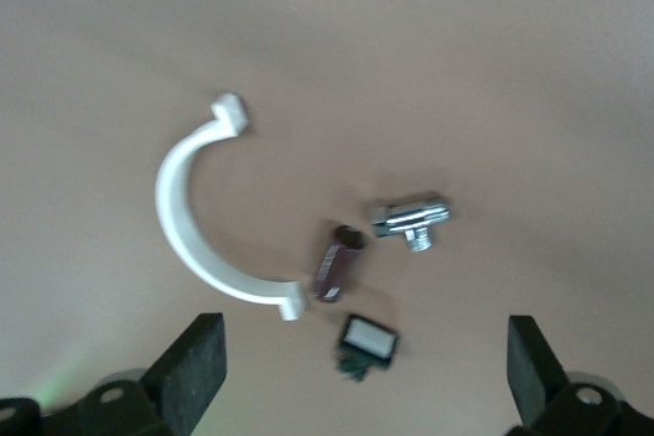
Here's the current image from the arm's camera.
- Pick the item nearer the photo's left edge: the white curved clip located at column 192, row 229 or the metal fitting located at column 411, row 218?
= the white curved clip
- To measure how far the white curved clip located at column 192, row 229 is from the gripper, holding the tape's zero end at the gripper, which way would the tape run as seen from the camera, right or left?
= left
